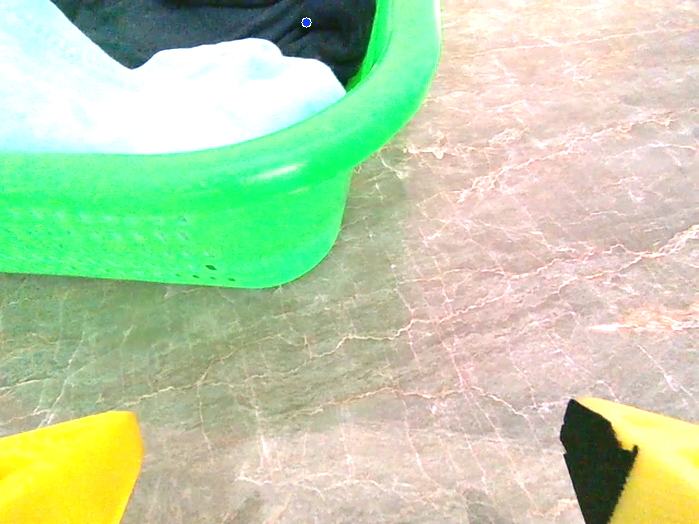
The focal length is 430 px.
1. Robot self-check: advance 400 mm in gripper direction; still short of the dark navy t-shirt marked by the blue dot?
no
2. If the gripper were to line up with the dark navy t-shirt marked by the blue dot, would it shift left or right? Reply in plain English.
With the gripper as reference, the dark navy t-shirt marked by the blue dot sits to the left.
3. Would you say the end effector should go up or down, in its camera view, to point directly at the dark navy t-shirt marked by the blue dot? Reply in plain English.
In the camera picture, the vertical way to aim at the dark navy t-shirt marked by the blue dot is up.
